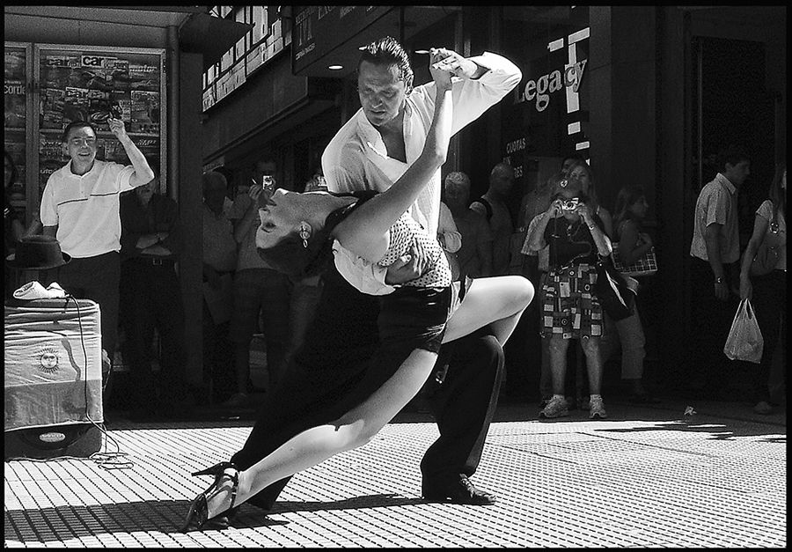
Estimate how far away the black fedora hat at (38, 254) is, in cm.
644.5
